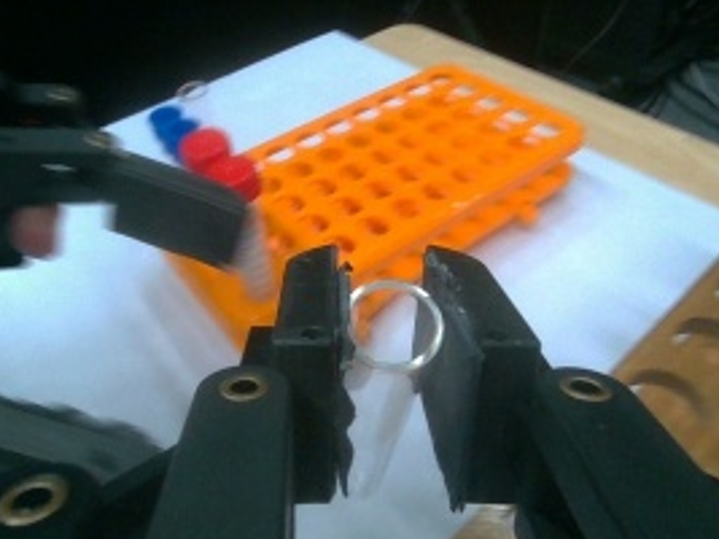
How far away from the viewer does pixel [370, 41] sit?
60.8 centimetres
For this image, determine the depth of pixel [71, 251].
36.9 centimetres
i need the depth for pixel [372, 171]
33.5 centimetres
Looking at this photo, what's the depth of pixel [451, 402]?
8.4 centimetres
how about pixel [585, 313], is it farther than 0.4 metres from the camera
No
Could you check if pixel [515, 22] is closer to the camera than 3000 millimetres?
Yes
